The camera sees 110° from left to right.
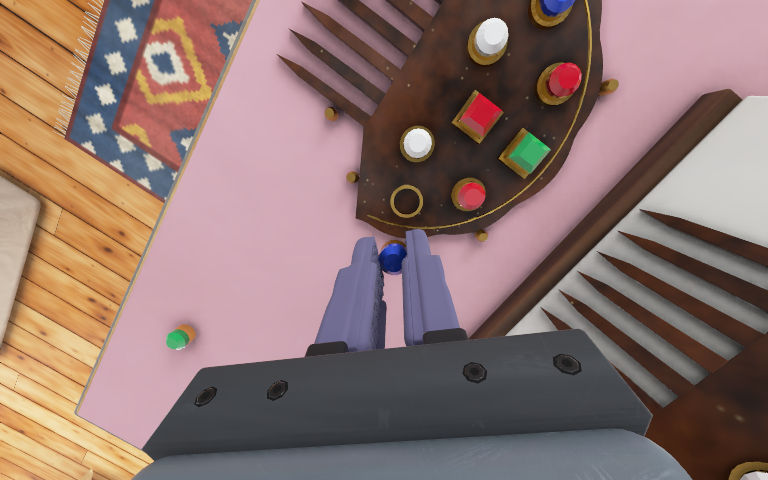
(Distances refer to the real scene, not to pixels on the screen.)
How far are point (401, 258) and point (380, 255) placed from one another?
0.01 metres

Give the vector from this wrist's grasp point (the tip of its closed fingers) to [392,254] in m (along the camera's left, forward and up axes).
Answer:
(0.001, -0.012, 0.001)

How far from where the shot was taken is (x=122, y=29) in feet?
3.06

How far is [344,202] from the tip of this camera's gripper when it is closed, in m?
0.07

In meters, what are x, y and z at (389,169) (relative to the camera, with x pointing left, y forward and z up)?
(-0.004, 0.183, 0.047)

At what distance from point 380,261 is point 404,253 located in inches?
0.53

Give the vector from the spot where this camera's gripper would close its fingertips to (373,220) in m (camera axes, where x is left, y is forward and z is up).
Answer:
(0.013, 0.040, 0.022)

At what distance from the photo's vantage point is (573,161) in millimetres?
177

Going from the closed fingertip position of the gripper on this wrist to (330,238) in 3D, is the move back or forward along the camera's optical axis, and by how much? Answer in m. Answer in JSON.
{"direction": "forward", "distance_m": 0.051}

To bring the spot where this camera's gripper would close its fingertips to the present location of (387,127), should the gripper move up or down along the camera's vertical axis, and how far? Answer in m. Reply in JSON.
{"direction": "up", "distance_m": 0.081}

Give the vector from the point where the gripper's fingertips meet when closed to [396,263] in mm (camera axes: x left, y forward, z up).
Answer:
(-1, -10, -4)

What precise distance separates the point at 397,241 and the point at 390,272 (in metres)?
0.02

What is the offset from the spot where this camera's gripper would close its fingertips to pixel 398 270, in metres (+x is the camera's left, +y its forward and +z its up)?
(-0.002, -0.009, -0.008)

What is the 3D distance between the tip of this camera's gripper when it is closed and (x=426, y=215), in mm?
50

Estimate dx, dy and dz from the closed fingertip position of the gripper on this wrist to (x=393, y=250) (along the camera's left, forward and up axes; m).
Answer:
(0.001, -0.011, 0.003)

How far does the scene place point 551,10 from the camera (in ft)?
0.47

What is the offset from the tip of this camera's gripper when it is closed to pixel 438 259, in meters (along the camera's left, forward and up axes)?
(-0.017, -0.039, 0.000)

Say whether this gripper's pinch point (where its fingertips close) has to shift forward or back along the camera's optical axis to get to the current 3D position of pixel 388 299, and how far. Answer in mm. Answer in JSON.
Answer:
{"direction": "forward", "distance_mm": 61}

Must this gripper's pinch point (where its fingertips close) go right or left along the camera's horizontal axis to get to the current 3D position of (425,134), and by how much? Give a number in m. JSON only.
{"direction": "right", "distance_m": 0.019}

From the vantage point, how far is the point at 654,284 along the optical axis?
140mm
